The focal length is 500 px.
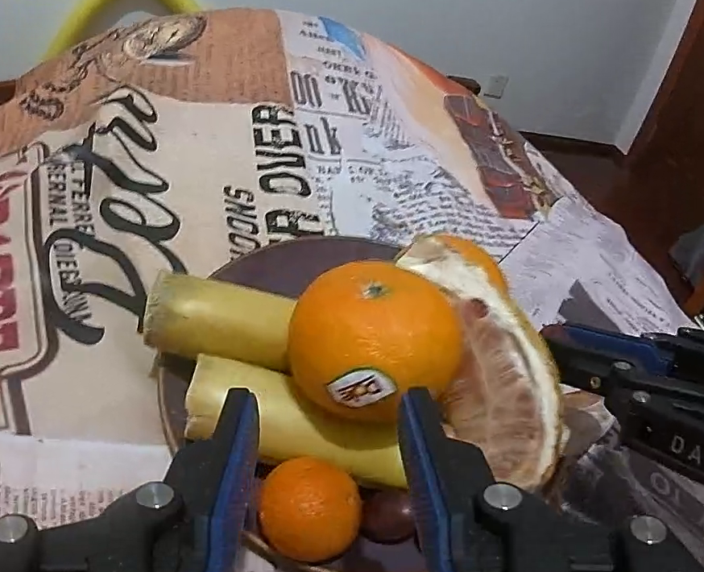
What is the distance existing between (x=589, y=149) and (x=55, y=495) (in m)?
2.40

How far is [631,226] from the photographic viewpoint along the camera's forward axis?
173.6 cm

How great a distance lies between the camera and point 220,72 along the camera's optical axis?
447 millimetres

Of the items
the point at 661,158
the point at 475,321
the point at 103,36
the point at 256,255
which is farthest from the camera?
the point at 661,158

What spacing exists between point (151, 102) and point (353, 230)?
215mm

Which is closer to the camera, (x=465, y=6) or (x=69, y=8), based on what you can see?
(x=69, y=8)

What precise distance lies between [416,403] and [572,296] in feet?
0.86

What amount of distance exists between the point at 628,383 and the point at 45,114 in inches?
20.76

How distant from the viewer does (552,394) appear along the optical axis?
0.18m

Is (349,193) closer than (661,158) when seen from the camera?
Yes

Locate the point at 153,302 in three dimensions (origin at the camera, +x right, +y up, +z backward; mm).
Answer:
(-78, -7, -185)

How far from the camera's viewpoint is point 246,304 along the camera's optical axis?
199 millimetres

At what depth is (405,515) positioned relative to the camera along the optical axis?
174 millimetres

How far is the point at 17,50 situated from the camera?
102.4 centimetres

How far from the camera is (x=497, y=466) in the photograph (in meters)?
0.18

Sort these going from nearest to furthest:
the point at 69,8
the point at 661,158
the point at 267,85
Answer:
the point at 267,85 < the point at 69,8 < the point at 661,158

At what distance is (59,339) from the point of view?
0.20 meters

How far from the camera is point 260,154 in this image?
15.32 inches

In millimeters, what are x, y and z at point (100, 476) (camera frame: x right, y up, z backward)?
(-98, -76, -167)

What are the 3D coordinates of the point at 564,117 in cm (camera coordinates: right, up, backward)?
(92.4, 72.3, -192.1)

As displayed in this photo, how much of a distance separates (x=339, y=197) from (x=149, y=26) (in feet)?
1.14

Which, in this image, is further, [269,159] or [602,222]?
[602,222]

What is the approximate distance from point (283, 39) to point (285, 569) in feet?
1.73
